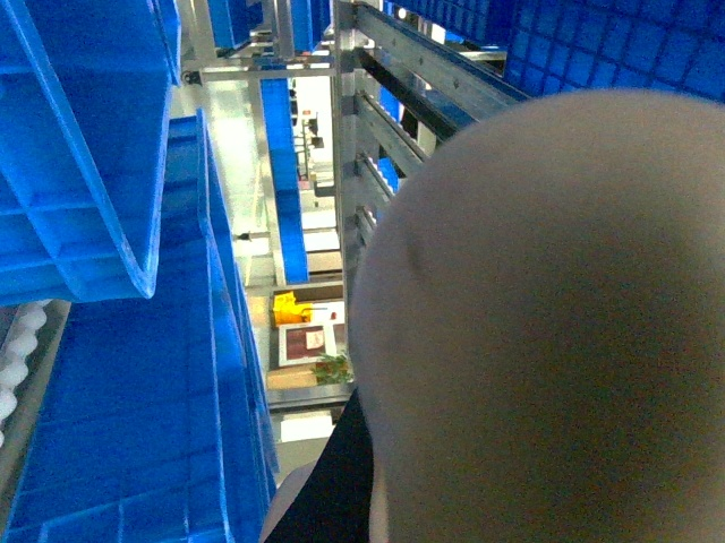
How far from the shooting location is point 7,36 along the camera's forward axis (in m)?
0.15

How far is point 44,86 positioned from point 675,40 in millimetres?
440

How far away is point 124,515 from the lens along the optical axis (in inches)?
14.39

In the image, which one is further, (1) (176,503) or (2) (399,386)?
(1) (176,503)

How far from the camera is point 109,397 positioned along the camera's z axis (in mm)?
447

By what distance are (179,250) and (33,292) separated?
0.40 m

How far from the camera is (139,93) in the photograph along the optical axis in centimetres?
48.5

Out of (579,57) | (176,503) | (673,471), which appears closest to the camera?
(673,471)

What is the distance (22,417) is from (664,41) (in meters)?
0.66

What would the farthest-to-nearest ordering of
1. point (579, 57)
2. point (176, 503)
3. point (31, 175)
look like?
point (579, 57) → point (176, 503) → point (31, 175)

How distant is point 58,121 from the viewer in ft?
0.57

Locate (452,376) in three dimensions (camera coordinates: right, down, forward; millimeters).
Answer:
(10, 12, 57)

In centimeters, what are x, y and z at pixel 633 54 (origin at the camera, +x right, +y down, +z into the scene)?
(23.3, -20.5, 40.6)

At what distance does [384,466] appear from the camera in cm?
6.6

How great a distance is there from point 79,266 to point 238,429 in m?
0.58

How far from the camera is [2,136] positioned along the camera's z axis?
17.5cm

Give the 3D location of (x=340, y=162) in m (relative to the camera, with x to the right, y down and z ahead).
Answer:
(-0.082, -0.298, 1.129)

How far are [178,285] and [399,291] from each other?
564mm

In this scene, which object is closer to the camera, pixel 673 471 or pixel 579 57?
pixel 673 471

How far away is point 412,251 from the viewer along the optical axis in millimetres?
62

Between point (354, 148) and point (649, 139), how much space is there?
1.18m

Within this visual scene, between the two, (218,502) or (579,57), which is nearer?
(218,502)

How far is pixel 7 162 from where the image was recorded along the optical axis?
0.591 ft
